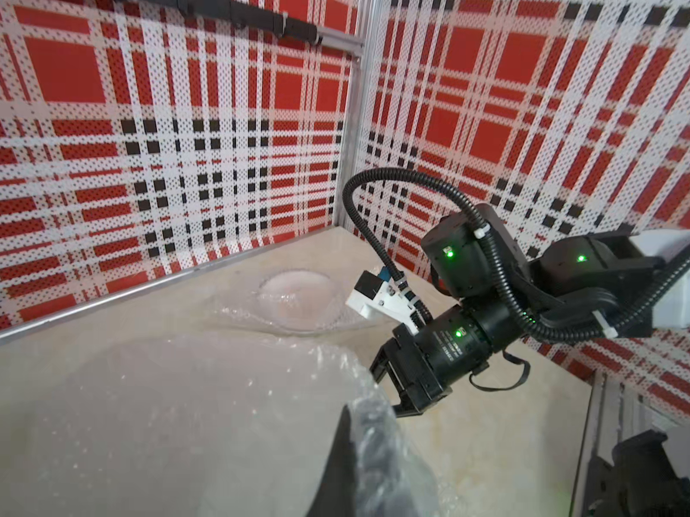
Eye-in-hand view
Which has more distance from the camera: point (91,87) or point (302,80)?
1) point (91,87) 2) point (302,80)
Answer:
2
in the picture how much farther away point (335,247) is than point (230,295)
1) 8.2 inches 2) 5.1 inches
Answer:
1
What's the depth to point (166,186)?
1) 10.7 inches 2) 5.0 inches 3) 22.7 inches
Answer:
3
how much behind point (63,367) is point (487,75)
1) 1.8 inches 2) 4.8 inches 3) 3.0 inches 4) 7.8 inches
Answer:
2
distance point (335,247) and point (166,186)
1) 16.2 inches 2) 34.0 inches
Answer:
1
